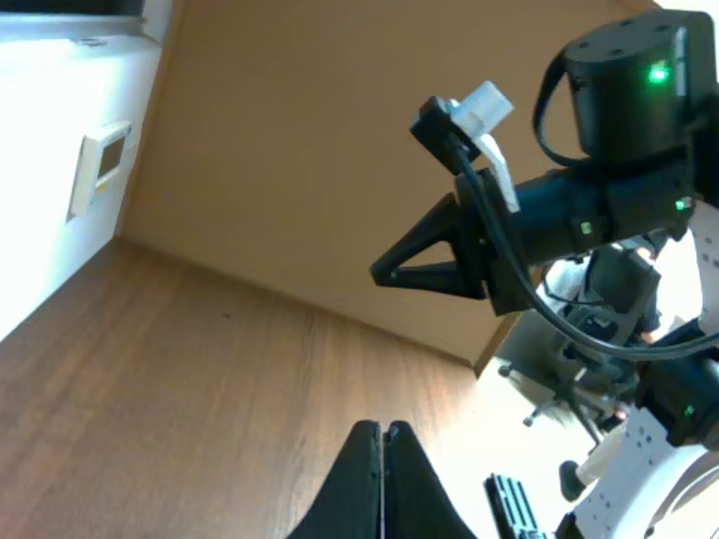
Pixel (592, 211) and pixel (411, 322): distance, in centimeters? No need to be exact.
My estimate is 81 centimeters.
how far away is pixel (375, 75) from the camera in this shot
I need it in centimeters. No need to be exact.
The camera is 87 centimeters from pixel (375, 75).
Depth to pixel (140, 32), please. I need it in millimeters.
Roughly 800 millimeters.
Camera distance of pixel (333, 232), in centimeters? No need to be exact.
Around 99 centimeters.
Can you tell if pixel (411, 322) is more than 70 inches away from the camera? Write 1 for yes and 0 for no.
0
